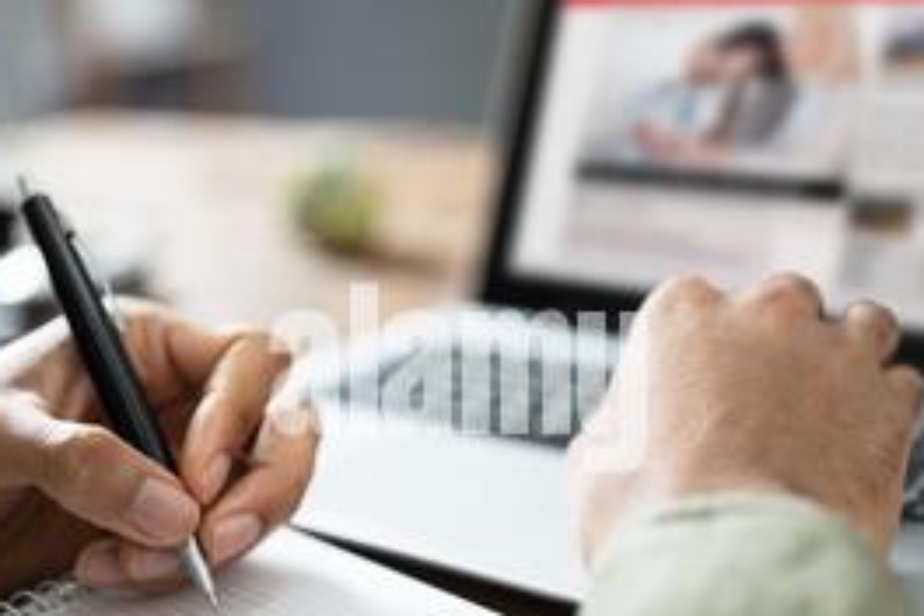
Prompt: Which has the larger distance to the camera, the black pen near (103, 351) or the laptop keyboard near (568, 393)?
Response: the laptop keyboard

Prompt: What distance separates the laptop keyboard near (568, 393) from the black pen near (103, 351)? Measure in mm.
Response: 190 millimeters

